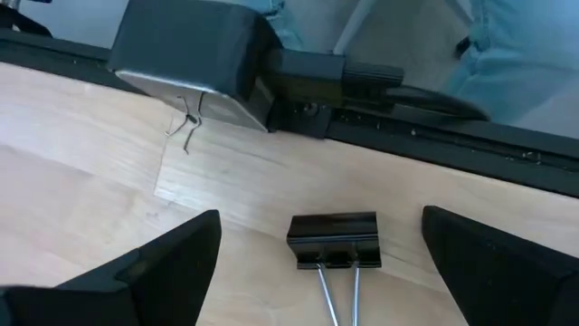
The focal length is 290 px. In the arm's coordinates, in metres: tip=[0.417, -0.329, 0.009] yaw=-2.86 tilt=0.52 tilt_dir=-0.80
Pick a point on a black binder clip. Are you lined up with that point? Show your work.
Black binder clip: pixel (332, 239)
Where the gripper would land: (318, 217)
Gap right in the picture ≈ 0.005 m
Gap up in the picture ≈ -0.007 m
Picture right, in the arm's axes = (cos(yaw), sin(yaw)) = (cos(-2.86), sin(-2.86)) = (-0.961, -0.278)
Picture up, in the arm's axes = (-sin(yaw), cos(yaw)) = (0.278, -0.961)
Move = gap right × picture right + gap up × picture up = 0.005 × (-0.961, -0.278) + (-0.007) × (0.278, -0.961) = (-0.007, 0.005) m
Goal = tip + move = (0.417, -0.329) + (-0.007, 0.005) = (0.410, -0.324) m
Length of the move = √((-0.007)² + 0.005²) = 0.009 m
Lined up (within 0.02 m)? 0.009 < 0.02, so yes
